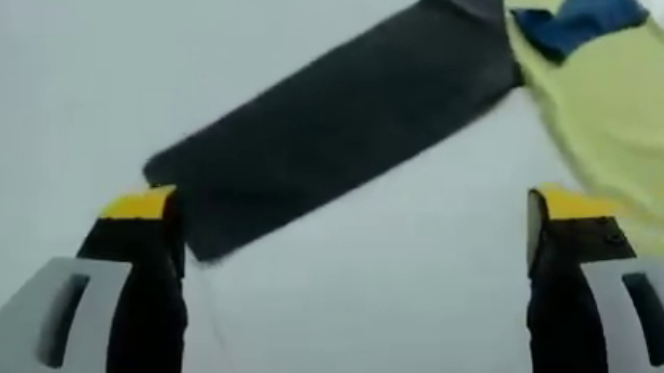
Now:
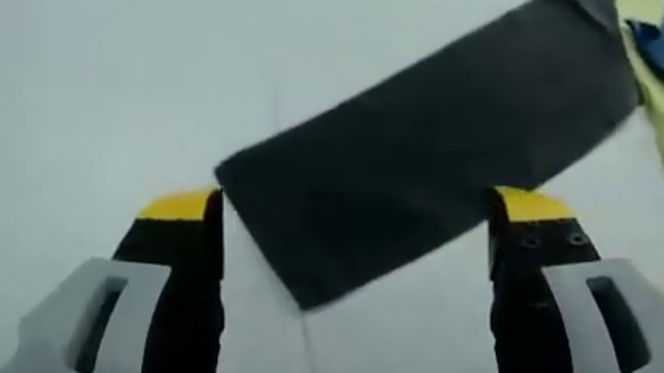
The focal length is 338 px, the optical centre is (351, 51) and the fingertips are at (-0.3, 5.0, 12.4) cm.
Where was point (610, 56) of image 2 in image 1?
[487, 46]
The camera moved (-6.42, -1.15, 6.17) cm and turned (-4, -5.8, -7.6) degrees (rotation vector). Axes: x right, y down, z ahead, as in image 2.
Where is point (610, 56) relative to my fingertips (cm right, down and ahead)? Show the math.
Same point in image 1: (487, 46)
Lens distortion: too large to triangulate
Depth ~ 23.6 cm
Right of the camera ~ 23.1 cm
Down from the camera ~ 0.4 cm
From the fingertips = (right, down, depth) - fingertips = (23.1, 0.4, 23.6) - (-0.3, 5.0, 12.4) = (23.4, -4.6, 11.2) cm
Is that point where the fingertips would close? no
